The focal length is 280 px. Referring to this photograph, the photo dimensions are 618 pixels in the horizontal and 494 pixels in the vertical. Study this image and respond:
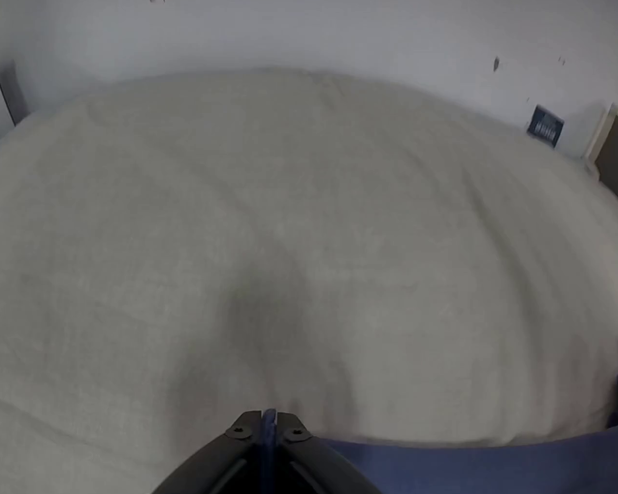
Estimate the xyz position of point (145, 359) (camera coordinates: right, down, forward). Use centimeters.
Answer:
(-8.3, 5.5, 11.4)

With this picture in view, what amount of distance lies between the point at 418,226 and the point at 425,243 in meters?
0.02

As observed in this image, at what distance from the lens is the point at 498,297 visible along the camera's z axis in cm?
17.6

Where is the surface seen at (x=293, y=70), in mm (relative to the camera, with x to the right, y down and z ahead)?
(-25, -449, 615)

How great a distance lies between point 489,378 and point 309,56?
2.643 feet

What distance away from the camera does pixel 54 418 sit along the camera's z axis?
80 millimetres

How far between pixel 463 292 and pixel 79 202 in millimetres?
322

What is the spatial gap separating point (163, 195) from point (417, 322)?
0.21 meters

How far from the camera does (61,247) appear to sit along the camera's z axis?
15.5 centimetres

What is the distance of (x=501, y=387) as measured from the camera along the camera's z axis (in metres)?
0.13

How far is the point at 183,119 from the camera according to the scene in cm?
31.9

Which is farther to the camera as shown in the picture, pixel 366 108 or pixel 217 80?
pixel 217 80

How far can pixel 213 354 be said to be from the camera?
0.12 m

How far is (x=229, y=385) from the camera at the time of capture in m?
0.11

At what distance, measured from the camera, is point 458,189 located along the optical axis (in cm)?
27.0

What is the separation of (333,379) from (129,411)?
0.337 ft

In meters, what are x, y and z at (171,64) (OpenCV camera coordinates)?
(-0.368, -0.552, 0.634)

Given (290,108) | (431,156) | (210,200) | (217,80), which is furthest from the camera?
(217,80)

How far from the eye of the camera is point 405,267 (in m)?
0.18

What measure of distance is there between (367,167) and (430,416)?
22.0cm

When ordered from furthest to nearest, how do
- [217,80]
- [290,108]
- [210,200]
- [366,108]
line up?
[217,80] → [366,108] → [290,108] → [210,200]

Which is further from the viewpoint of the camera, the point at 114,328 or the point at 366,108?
the point at 366,108

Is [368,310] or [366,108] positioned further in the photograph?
[366,108]
